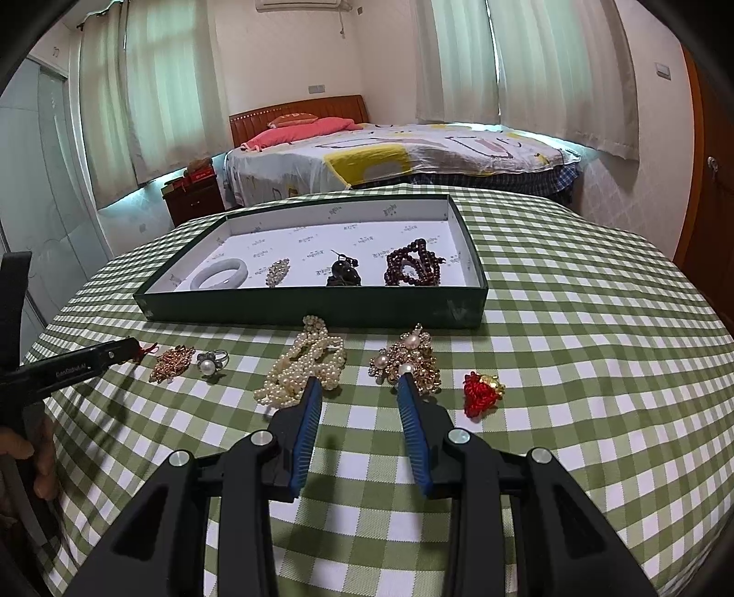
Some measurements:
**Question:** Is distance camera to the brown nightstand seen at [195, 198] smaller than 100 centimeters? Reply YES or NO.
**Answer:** NO

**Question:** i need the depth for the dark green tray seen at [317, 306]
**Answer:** 19.2 centimeters

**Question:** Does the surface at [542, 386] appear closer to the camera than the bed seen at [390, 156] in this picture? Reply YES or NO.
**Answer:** YES

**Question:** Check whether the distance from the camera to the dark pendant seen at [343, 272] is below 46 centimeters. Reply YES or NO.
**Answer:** YES

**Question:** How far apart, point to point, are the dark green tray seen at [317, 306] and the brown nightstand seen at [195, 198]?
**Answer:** 218.3 centimeters

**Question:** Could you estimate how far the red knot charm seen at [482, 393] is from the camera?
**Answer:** 13.2 centimeters

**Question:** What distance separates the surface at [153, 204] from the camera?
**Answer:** 184.2 centimeters

